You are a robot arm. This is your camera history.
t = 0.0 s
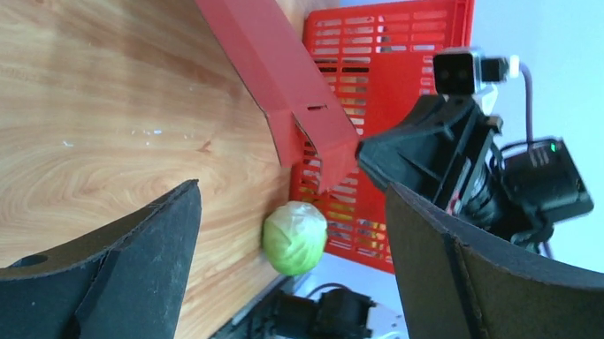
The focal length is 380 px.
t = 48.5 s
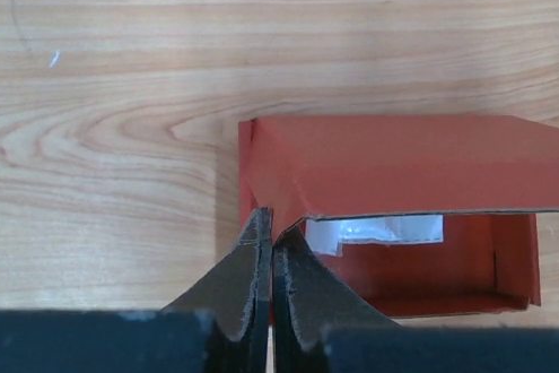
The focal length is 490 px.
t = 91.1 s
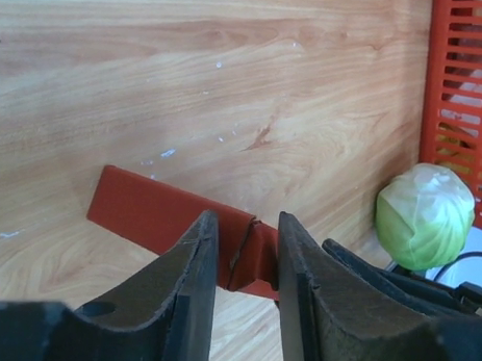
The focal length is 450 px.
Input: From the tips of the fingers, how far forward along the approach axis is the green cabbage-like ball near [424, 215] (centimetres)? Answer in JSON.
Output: {"value_cm": 13.6}
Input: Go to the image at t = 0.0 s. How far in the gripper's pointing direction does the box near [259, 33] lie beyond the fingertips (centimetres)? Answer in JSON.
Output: {"value_cm": 12.1}
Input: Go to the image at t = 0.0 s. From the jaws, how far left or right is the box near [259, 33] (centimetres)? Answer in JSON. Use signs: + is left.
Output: {"left_cm": 2.1}
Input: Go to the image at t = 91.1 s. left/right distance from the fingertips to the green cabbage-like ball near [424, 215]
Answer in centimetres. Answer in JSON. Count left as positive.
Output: {"left_cm": -15.4}
